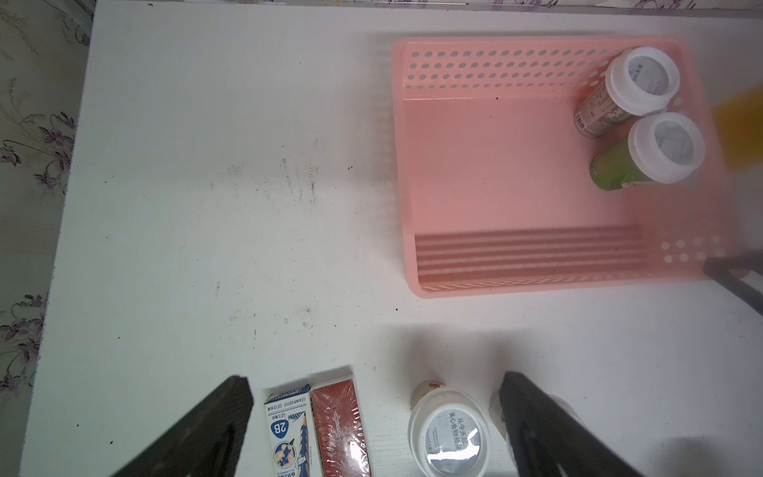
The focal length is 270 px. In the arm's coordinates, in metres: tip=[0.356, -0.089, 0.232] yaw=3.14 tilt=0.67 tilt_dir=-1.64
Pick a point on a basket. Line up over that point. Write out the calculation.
Basket: at (495, 165)
Spot straight below the gripper: (368, 321)
Error right in the image: about 0.167 m
Error up in the image: about 0.183 m
Image right, in the arm's axes = (cos(yaw), sin(yaw)) = (cos(3.14), sin(3.14)) = (-1.000, 0.002)
Image up, in the arm's axes = (-sin(yaw), cos(yaw)) = (-0.002, -1.000)
Move = error right * image right + error up * image up = 0.167 * (-1.000, 0.002) + 0.183 * (-0.002, -1.000) = (-0.167, -0.183) m
New position = tip + move = (0.356, -0.089) + (-0.167, -0.183) = (0.189, -0.272) m
Distance to move = sqrt((-0.167)^2 + (-0.183)^2) = 0.248 m
Lined up to begin with (within 0.02 m)? 0.248 >= 0.02, so no
